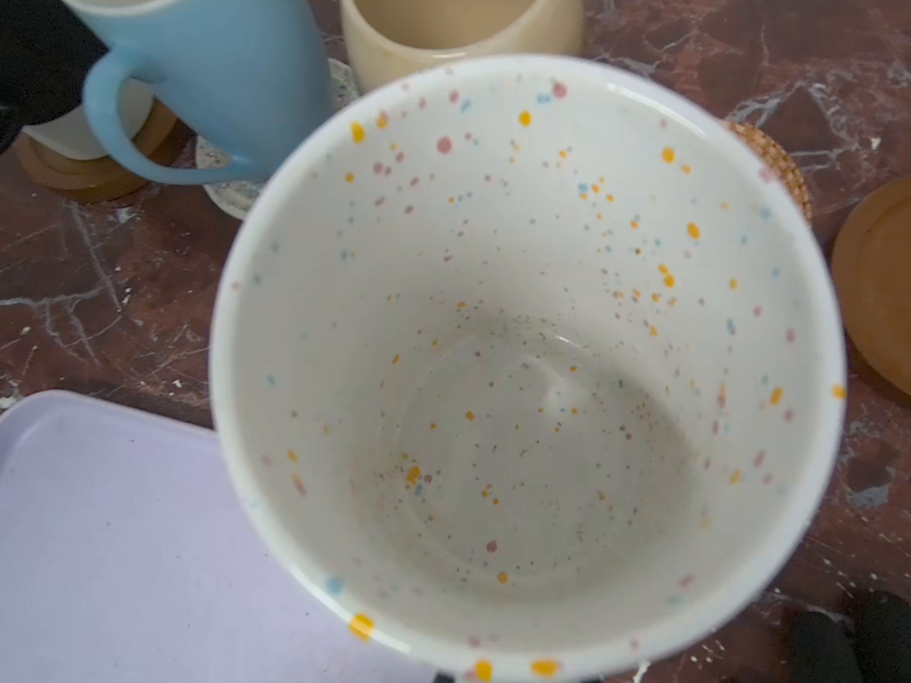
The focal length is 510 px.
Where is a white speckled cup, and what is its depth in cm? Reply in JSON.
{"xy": [530, 346], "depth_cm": 14.0}
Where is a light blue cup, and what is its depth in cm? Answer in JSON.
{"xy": [194, 4], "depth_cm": 18.3}
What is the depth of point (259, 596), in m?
0.23
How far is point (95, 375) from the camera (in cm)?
27.1
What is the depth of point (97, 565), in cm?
24.1
